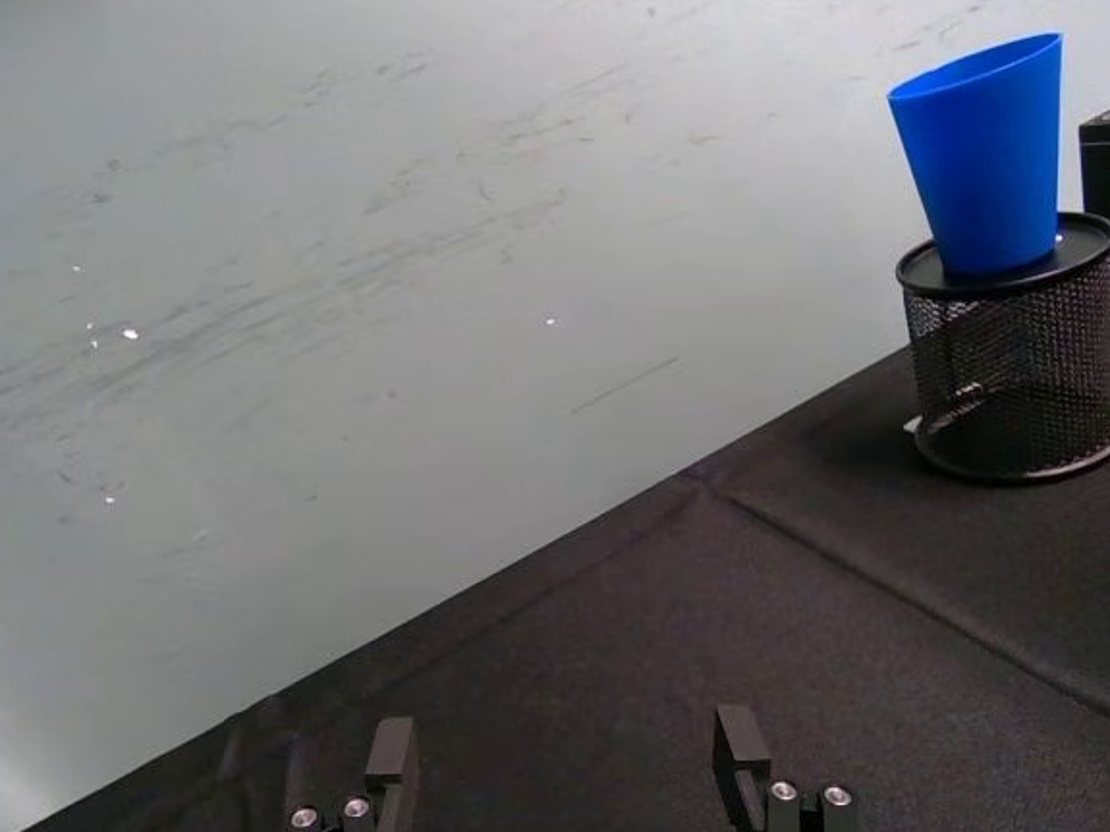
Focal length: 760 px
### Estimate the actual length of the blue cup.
9.5 cm

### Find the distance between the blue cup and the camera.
29.3 cm

